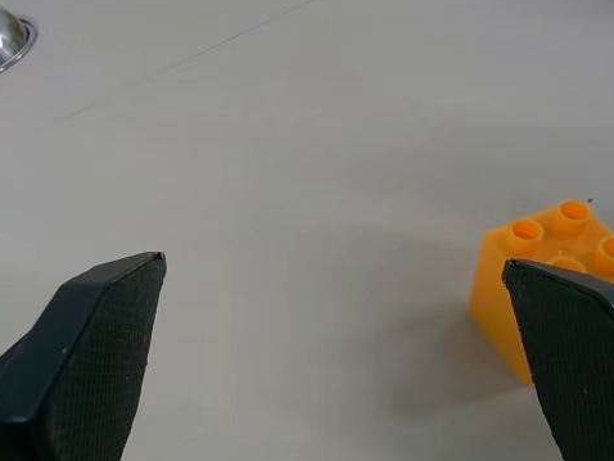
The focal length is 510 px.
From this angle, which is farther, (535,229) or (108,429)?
(535,229)

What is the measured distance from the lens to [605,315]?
7.2cm

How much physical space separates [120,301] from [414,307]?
120 millimetres

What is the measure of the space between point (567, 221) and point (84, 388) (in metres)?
0.14

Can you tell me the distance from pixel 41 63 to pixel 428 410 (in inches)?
15.28

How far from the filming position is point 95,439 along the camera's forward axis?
68 mm

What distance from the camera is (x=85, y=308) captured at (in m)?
0.07

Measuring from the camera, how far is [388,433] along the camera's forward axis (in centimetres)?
14.3

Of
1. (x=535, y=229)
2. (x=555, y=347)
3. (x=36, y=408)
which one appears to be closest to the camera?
(x=36, y=408)

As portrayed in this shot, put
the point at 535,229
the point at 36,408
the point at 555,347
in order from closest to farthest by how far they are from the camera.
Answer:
the point at 36,408 → the point at 555,347 → the point at 535,229

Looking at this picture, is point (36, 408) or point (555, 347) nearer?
point (36, 408)

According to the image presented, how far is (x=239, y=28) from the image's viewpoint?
0.38m

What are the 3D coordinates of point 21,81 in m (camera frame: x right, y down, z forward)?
(-0.212, -0.111, 0.372)

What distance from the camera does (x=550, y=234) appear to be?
6.02 inches

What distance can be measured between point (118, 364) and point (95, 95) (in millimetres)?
307

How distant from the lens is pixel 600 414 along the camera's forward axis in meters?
0.07

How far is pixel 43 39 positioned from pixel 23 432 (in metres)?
0.46

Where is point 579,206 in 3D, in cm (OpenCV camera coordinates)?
(8.3, -0.7, 15.4)

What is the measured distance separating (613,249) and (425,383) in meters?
0.07

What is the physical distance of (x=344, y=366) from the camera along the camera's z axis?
6.44 inches

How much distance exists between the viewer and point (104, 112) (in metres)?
0.32

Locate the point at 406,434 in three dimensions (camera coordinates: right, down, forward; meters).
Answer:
(0.028, 0.058, 0.142)
